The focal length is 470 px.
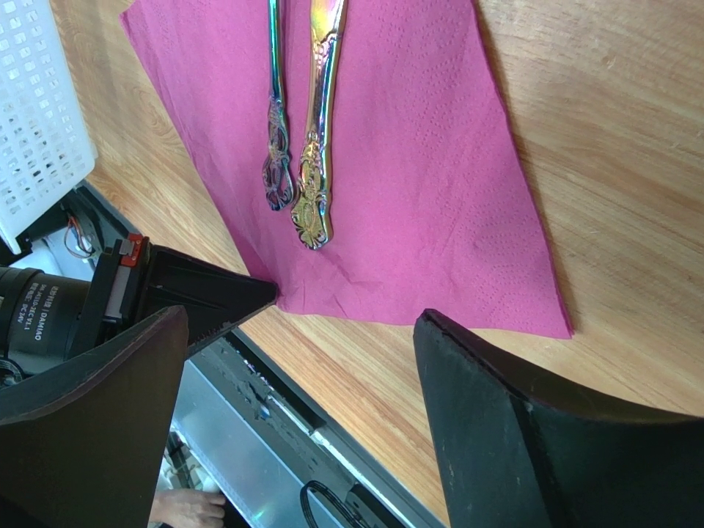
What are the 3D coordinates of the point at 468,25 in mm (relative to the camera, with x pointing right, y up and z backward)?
(33, 68, -139)

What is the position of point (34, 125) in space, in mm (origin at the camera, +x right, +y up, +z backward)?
(-254, 111, -350)

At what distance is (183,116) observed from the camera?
0.275 meters

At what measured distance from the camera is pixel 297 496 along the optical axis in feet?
1.644

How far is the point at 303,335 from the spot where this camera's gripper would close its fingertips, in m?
0.168

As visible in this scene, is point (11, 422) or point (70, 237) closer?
point (11, 422)

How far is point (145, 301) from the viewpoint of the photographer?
250mm

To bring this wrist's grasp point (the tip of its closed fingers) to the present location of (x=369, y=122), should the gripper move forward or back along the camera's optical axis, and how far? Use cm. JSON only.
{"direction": "forward", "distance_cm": 3.2}

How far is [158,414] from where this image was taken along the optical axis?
4.68 inches

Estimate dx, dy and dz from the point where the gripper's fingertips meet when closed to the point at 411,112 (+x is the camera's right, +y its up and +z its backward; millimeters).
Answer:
(38, 69, -18)

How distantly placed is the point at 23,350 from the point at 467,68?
231mm

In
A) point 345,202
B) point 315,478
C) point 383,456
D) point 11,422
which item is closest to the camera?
point 11,422

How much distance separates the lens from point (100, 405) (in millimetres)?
84

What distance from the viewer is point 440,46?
14.8cm

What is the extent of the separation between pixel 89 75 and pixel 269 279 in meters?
0.224

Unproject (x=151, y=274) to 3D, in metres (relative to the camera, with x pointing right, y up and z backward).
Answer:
(-0.113, -0.006, -0.256)

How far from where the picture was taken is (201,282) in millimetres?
275

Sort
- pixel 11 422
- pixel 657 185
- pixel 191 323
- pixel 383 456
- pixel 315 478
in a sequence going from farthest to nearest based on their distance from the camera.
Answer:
pixel 315 478 > pixel 383 456 > pixel 191 323 > pixel 657 185 > pixel 11 422

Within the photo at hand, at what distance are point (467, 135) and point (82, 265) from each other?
666 millimetres

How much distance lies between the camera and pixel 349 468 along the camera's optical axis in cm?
37.1

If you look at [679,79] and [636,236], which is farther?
[636,236]

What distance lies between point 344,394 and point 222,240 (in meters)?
0.135

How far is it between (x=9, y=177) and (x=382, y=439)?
345mm

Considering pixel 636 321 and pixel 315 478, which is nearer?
pixel 636 321

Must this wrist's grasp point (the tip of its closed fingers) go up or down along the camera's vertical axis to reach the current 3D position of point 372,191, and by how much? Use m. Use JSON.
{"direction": "up", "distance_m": 0.047}

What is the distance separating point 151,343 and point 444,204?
0.113 metres

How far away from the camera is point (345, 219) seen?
0.221 meters
